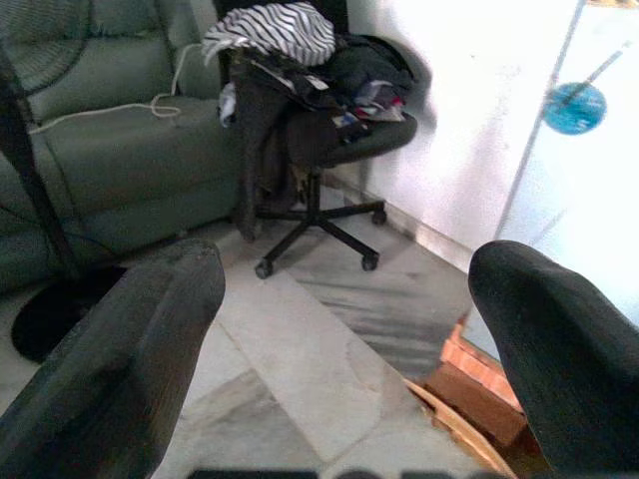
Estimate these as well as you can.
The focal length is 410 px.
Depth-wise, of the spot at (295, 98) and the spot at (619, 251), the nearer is the spot at (619, 251).
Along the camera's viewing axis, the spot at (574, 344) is 6.7 cm out.
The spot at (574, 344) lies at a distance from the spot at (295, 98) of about 97.7 cm.
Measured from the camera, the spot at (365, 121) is 110.3 cm away.
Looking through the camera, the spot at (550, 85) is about 55.1 cm away.
